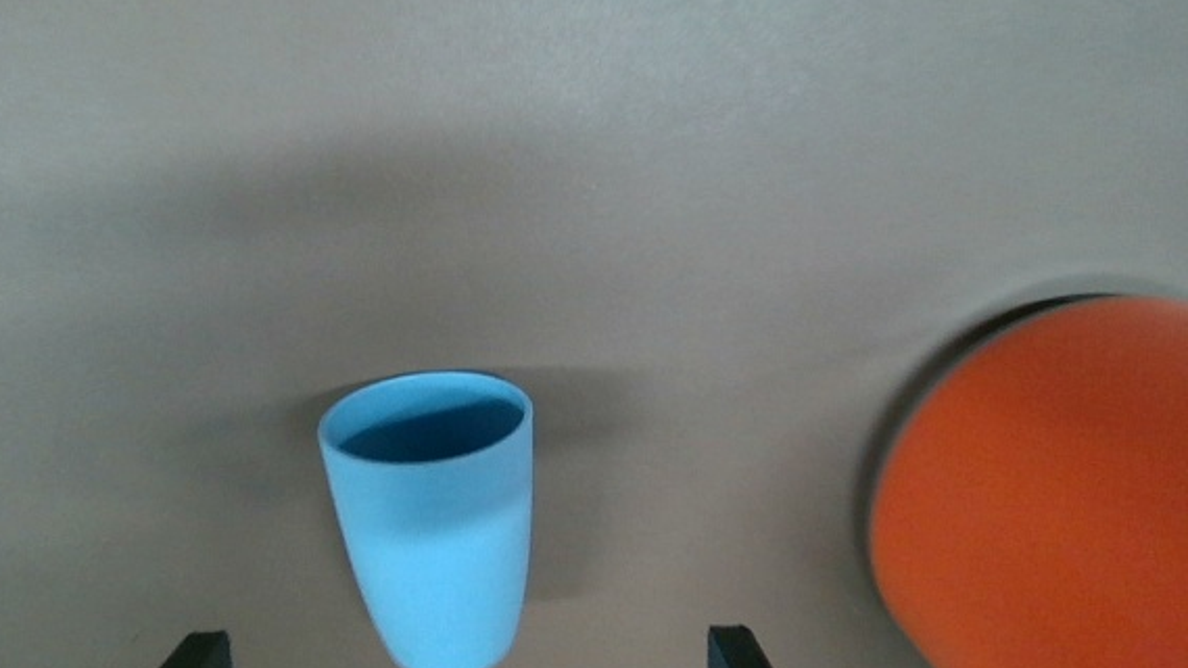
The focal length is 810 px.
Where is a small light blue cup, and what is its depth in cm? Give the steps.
Location: (420, 570)
Opposite edges: (341, 527), (529, 527)
Size in pixels = 529 - 341 = 188 px
Physical size: about 6.8 cm
Depth = focal length * physical size / size in pixels = 810 * 6.8 / 188 = 29.3 cm
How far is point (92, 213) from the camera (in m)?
0.297
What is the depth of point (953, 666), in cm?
27.7
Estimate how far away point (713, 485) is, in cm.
33.7
